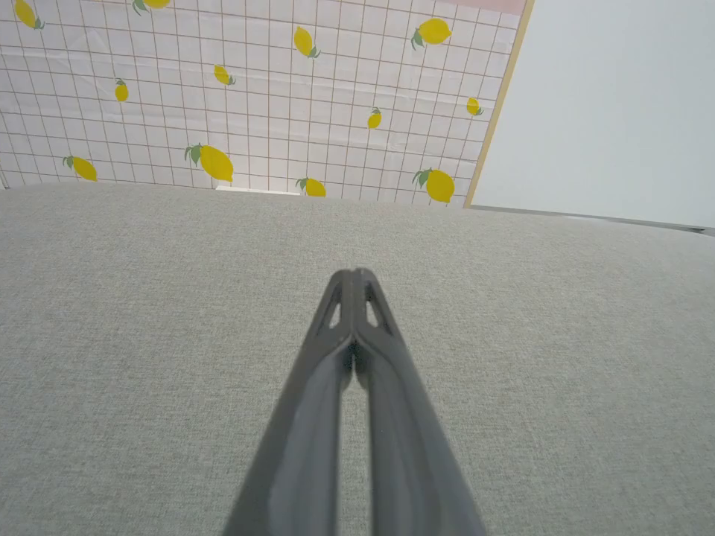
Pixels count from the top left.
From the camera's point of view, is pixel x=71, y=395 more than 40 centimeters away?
no
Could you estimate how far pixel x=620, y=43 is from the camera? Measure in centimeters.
95.4 centimeters from the camera.
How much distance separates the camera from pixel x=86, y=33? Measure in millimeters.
Estimated at 718 millimeters.
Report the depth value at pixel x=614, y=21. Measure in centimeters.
It's roughly 92.2 centimeters from the lens.
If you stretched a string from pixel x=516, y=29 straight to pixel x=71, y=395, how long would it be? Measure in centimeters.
That's roughly 98.8 centimeters.
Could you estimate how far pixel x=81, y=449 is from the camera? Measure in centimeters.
17.9 centimeters, roughly.
